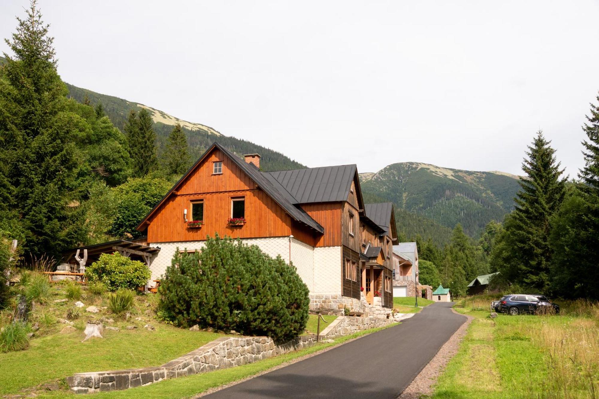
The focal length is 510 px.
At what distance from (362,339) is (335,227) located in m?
9.05

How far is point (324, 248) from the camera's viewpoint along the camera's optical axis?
31.5m

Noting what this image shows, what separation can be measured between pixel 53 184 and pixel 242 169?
9.83 m

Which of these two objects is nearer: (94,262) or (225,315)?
(225,315)

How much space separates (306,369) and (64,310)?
8224 millimetres

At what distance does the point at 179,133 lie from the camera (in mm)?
77500

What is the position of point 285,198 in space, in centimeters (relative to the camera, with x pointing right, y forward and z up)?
(-86, 3072, 4)

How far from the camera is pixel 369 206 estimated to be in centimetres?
4884

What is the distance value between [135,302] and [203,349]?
18.6ft

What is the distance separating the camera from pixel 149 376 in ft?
42.7

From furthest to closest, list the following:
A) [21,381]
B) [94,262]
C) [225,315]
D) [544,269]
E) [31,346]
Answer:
1. [544,269]
2. [94,262]
3. [225,315]
4. [31,346]
5. [21,381]

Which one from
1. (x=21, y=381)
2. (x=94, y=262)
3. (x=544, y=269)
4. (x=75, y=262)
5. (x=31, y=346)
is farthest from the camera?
(x=544, y=269)

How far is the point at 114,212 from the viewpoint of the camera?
43.7m

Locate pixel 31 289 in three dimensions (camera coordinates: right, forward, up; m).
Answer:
(-9.00, 17.14, -3.04)

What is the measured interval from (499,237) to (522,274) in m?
27.4

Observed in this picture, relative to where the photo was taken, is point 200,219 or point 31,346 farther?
point 200,219

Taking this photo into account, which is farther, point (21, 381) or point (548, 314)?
point (548, 314)

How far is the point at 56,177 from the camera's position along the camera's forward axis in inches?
994

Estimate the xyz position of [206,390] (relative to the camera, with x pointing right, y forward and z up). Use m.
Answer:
(-2.26, 12.36, -4.63)

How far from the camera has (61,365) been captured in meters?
12.6

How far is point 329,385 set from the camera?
42.8ft

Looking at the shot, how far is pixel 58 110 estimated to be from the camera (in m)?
26.6

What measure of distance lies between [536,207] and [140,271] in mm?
36735
